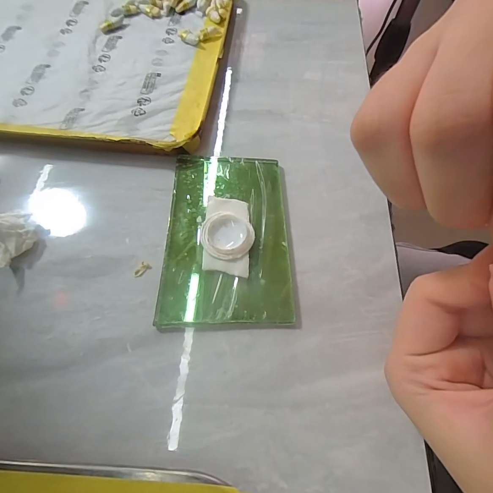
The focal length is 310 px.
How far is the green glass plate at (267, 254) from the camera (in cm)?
17.3
